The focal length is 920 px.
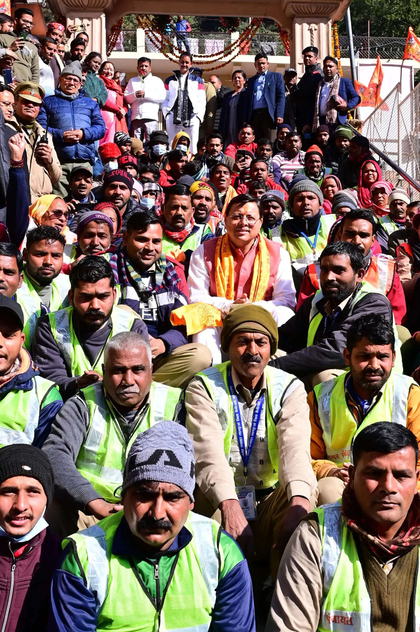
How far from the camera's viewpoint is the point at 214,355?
538 cm

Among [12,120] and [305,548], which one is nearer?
[305,548]

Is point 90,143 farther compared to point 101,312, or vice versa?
point 90,143

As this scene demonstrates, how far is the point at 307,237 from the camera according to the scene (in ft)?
24.3

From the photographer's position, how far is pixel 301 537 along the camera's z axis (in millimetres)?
3311

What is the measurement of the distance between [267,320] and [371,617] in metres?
1.59

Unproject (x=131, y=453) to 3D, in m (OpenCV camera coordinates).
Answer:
(-0.27, 0.48, 3.26)

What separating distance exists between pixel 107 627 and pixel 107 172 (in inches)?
254

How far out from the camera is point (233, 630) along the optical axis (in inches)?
124

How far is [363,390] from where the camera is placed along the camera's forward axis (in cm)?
426

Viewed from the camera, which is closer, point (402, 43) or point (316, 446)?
point (316, 446)

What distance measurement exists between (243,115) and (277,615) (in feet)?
35.2

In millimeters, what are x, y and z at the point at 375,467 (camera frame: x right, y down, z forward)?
(576, 523, 3219)

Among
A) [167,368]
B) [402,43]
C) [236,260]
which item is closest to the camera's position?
[167,368]

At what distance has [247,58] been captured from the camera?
91.4 feet

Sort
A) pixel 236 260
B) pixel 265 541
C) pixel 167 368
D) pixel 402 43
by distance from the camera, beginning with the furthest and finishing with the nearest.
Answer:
pixel 402 43
pixel 236 260
pixel 167 368
pixel 265 541

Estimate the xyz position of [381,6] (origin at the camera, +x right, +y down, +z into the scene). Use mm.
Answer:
(8477, -15285, 44744)

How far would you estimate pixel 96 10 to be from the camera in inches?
630

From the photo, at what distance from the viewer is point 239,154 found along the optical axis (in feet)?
34.7

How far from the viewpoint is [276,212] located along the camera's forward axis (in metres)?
7.74

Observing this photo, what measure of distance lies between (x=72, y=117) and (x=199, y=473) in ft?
19.7

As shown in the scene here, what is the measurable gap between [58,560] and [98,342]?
1675 millimetres

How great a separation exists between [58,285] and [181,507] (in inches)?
108
